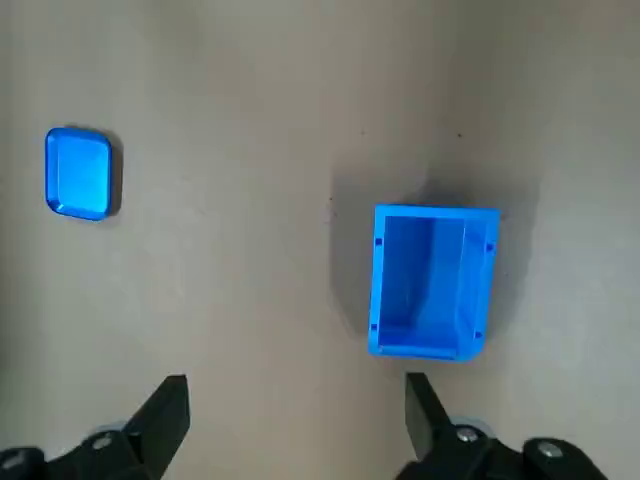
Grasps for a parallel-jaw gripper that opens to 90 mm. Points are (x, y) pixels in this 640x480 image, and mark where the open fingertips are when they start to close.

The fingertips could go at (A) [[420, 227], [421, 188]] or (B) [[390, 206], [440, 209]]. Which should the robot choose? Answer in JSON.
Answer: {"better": "A", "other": "too_narrow"}

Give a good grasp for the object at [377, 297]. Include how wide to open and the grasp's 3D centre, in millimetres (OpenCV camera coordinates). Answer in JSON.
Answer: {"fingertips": [[353, 299], [398, 301]], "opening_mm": 47, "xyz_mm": [58, 63, 416]}

